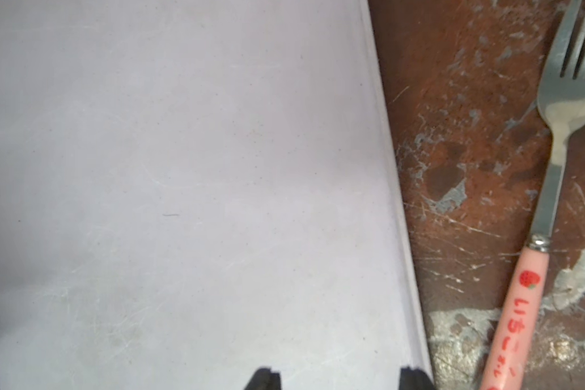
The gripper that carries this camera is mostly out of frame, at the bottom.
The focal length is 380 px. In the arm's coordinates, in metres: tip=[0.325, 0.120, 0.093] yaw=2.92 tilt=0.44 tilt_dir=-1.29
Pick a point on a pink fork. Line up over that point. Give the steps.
Pink fork: at (551, 194)
Spot straight below the gripper: (382, 268)
Offset right in the picture ≈ 0.068 m
Offset up in the picture ≈ 0.035 m
Picture right, in the arm's axes = (cos(yaw), sin(yaw)) = (cos(2.92), sin(2.92)) = (-0.976, 0.220)
Picture up, in the arm's axes = (-sin(yaw), cos(yaw)) = (-0.220, -0.976)
Move = offset right * picture right + offset up * picture up = 0.068 * (-0.976, 0.220) + 0.035 * (-0.220, -0.976) = (-0.074, -0.019) m
Target = tip + move = (0.325, 0.120) + (-0.074, -0.019) = (0.251, 0.101) m
Length of the move = sqrt((-0.074)^2 + (-0.019)^2) = 0.076 m
Lined up before moving (within 0.02 m)? 0.076 >= 0.02, so no
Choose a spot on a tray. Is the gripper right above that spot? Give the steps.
Tray: at (158, 59)
Spot straight below the gripper: (382, 268)
Offset right in the picture ≈ -0.114 m
Offset up in the picture ≈ 0.091 m
Picture right, in the arm's axes = (cos(yaw), sin(yaw)) = (cos(2.92), sin(2.92)) = (-0.976, 0.220)
Picture up, in the arm's axes = (-sin(yaw), cos(yaw)) = (-0.220, -0.976)
Move = offset right * picture right + offset up * picture up = -0.114 * (-0.976, 0.220) + 0.091 * (-0.220, -0.976) = (0.091, -0.114) m
Target = tip + move = (0.325, 0.120) + (0.091, -0.114) = (0.416, 0.006) m
Length of the move = sqrt(0.091^2 + (-0.114)^2) = 0.146 m
Lined up (within 0.02 m)? 0.146 >= 0.02, so no
